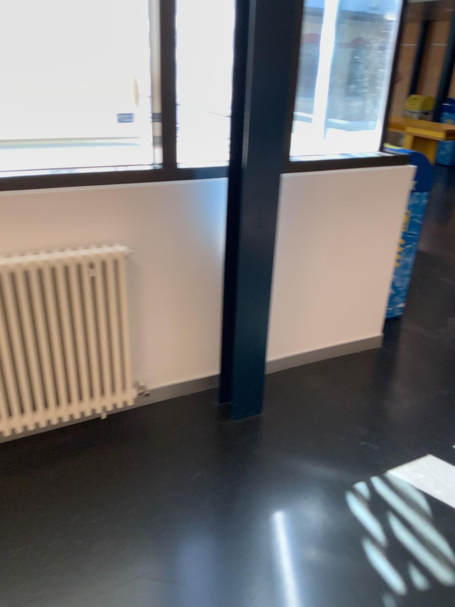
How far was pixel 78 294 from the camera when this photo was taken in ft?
6.55

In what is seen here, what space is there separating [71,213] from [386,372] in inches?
73.1

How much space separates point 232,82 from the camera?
1748mm

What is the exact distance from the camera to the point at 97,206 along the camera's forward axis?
1972mm

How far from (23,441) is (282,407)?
118 centimetres

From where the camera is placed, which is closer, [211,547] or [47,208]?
[211,547]

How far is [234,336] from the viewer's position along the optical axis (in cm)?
218

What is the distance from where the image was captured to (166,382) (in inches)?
97.3

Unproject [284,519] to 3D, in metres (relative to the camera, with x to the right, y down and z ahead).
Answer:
(0.21, 0.81, 1.84)

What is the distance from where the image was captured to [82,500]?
189cm

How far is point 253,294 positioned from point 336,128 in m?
0.97

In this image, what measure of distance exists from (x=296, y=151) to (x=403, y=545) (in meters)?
1.68

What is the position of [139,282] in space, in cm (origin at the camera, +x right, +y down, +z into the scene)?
(-38, -6, 219)

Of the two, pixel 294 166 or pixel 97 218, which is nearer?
pixel 97 218

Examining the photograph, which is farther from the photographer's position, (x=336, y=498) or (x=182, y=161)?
(x=182, y=161)

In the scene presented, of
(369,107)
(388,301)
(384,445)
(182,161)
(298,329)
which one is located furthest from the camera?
(388,301)

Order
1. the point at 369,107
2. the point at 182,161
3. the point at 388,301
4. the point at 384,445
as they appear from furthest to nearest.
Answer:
the point at 388,301 → the point at 369,107 → the point at 384,445 → the point at 182,161

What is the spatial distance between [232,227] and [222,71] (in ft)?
1.87

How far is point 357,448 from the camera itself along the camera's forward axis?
2197 millimetres

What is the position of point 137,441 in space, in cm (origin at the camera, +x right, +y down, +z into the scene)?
(-39, 63, 220)

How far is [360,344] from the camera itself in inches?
120

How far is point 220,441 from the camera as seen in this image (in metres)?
2.21

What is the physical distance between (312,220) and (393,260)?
1.02m
